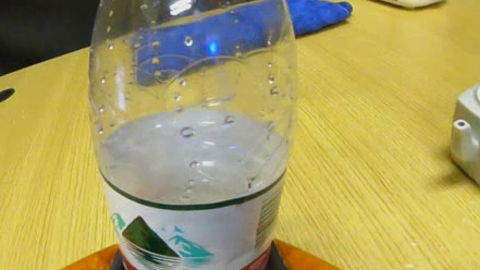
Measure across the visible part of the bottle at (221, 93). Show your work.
Actual span ≈ 5.9 cm
Opposite edges: (88, 93), (295, 93)
Span in the image = 295 − 88 = 207 px
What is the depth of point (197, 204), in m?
0.091
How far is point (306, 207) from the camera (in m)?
0.215
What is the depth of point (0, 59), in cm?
67.1
